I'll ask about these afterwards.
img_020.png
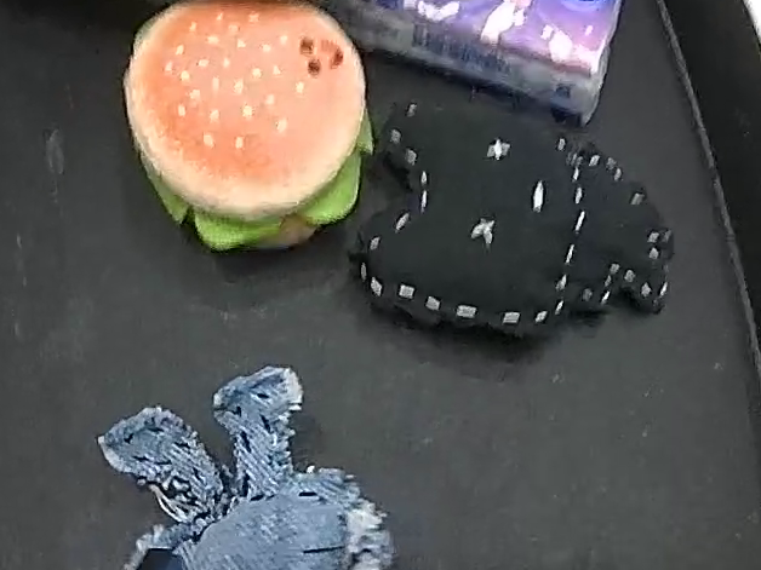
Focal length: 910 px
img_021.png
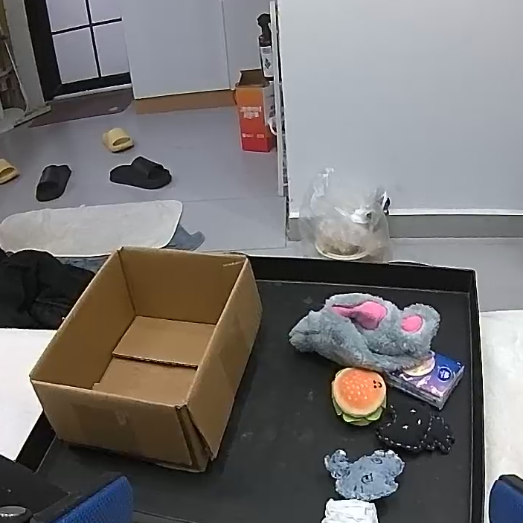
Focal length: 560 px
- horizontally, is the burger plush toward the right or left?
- Right.
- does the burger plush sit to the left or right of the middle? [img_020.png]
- Left.
